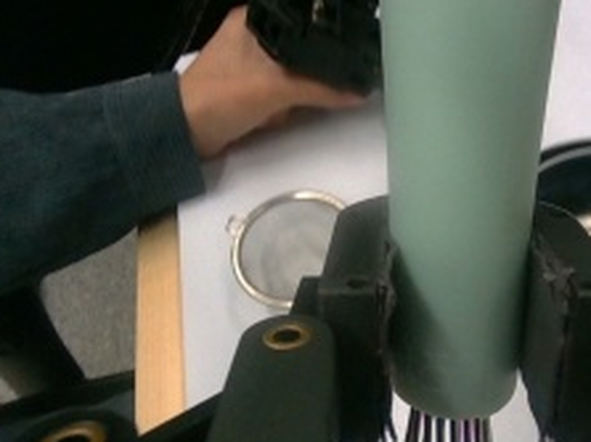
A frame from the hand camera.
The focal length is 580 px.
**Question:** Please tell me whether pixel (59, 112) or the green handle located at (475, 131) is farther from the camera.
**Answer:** Farther: pixel (59, 112)

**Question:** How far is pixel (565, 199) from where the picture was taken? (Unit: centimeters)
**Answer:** 31.0 cm, roughly.

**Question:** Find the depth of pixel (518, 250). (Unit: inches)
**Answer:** Approximately 3.3 in.

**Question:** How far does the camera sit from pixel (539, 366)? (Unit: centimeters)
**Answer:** Depth: 8.1 cm.

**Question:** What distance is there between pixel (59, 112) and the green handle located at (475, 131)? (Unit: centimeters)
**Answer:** Best guess: 33.8 cm.

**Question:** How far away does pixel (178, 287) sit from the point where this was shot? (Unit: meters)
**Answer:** 0.356 m from the camera.

